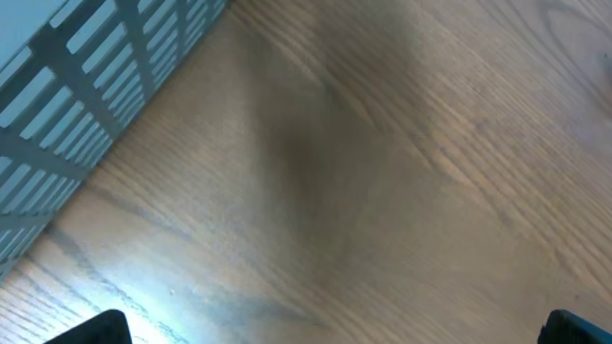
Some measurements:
[INFO] camera depth of point <123, 298>: 35.0 cm
[INFO] point <280, 338> z distance from camera: 36.9 cm
[INFO] straight-line distance point <185, 88> to point <581, 81>: 43.5 cm
[INFO] point <8, 214> observed depth: 24.0 cm
[INFO] point <185, 88> distance from viewpoint: 38.7 cm
[INFO] point <581, 81> depth estimate: 47.7 cm
[INFO] point <608, 120> depth (from camera): 47.6 cm
